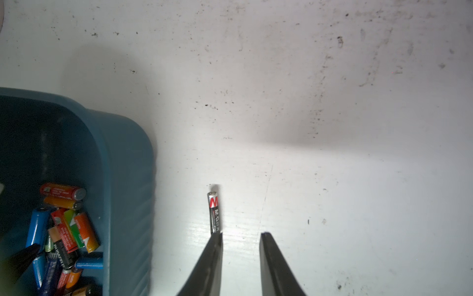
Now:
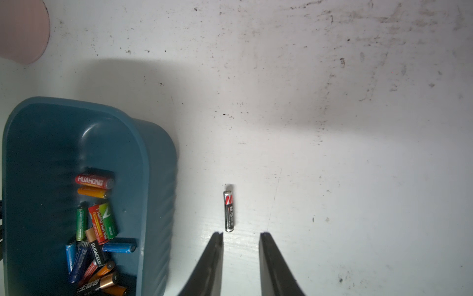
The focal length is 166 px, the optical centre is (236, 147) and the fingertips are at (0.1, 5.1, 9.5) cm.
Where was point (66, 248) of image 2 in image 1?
[32, 261]
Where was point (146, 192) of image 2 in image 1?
[109, 192]
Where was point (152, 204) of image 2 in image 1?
[121, 207]
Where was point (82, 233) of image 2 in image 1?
[51, 244]
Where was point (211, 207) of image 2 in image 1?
[195, 210]
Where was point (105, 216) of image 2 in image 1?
[72, 223]
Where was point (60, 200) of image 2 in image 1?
[22, 208]
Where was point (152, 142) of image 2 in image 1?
[116, 138]
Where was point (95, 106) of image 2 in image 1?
[43, 96]
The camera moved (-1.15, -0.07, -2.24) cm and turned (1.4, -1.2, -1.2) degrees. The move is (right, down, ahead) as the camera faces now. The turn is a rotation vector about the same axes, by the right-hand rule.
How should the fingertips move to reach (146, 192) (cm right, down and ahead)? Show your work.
Same point in image 1: (109, 192)
Lens distortion: small
Without the rotation = (109, 192) rotated by (-1.4, 1.2, 1.2) degrees = (113, 193)
Shift in x = 113 - 146 = -33 px
Pixels from centre = 113 - 236 = -123 px
Depth = (focal length * move right - pixels from centre * move ahead) / shift = (166 * (-1.15) - (-123) * (-2.24)) / (-33) = (-190.9 - 275.52) / (-33) = -466.42 / (-33) = 14.1 cm
Right of the camera ≈ -7.6 cm
Down from the camera ≈ 3.6 cm
Offset = (right, down, depth) - fingertips = (-7.6, 3.6, 14.1) - (0.1, 5.1, 9.5) = (-7.7, -1.5, 4.6) cm
Between the fingers? no
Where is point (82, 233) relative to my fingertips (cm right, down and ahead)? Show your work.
Same point in image 1: (51, 244)
Lens distortion: small
Without the rotation = (51, 244) rotated by (-1.4, 1.2, 1.2) degrees = (54, 243)
Shift in x = 54 - 82 = -28 px
Pixels from centre = 54 - 236 = -182 px
Depth = (focal length * move right - pixels from centre * move ahead) / shift = (166 * (-1.15) - (-182) * (-2.24)) / (-28) = (-190.9 - 407.68) / (-28) = -598.58 / (-28) = 21.4 cm
Right of the camera ≈ -19.9 cm
Down from the camera ≈ 10.4 cm
Offset = (right, down, depth) - fingertips = (-19.9, 10.4, 21.4) - (0.1, 5.1, 9.5) = (-20.0, 5.3, 11.9) cm
Between the fingers? no
